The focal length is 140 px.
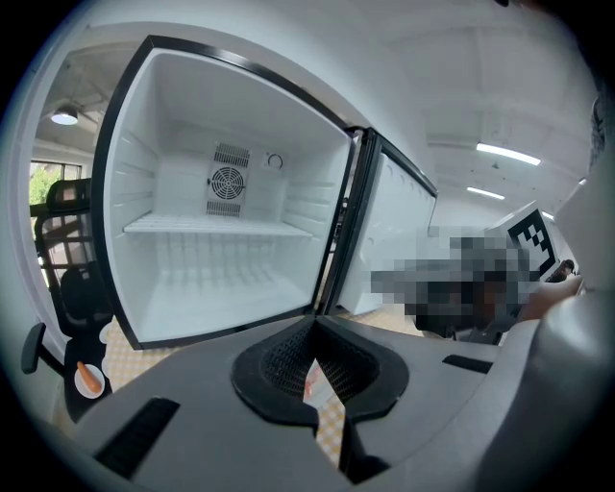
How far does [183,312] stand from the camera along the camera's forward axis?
21.2cm

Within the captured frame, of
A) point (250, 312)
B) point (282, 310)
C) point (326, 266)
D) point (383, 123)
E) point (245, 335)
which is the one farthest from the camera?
point (383, 123)

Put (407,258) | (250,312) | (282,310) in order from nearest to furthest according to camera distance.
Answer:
(250,312)
(282,310)
(407,258)

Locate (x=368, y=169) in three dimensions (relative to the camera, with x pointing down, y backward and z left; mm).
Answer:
(-153, -261, -117)

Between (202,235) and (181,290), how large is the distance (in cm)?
14.5

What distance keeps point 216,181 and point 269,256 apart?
0.278m

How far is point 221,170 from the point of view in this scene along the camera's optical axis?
301mm

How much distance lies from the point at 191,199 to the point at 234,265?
0.220 meters

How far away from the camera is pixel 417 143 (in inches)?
84.21

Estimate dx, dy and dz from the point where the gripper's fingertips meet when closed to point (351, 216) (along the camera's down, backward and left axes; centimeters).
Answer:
(-11.2, -17.8, -7.5)

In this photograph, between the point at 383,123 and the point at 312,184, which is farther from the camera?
the point at 383,123

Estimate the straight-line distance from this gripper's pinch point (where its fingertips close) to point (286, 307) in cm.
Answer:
24.3

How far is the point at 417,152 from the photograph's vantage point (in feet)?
7.311

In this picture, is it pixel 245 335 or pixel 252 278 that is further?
pixel 252 278

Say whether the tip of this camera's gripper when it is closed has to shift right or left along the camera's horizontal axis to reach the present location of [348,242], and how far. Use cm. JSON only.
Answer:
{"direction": "right", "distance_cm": 7.2}

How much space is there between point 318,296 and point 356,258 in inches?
6.19

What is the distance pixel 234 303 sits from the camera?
28.8 cm

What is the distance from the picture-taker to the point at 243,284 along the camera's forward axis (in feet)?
1.177

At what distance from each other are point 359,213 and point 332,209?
0.200 ft

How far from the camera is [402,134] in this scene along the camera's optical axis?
5.609ft

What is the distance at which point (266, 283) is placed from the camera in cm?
38.9

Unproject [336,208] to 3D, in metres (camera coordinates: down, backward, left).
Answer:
(-0.082, -0.310, -0.058)

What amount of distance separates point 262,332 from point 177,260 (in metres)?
0.385

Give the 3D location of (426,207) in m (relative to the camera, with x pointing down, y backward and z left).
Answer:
(-0.133, -0.414, -0.398)

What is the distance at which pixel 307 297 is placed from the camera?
364mm

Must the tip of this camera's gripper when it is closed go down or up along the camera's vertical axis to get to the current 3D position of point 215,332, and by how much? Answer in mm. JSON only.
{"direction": "down", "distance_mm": 105}
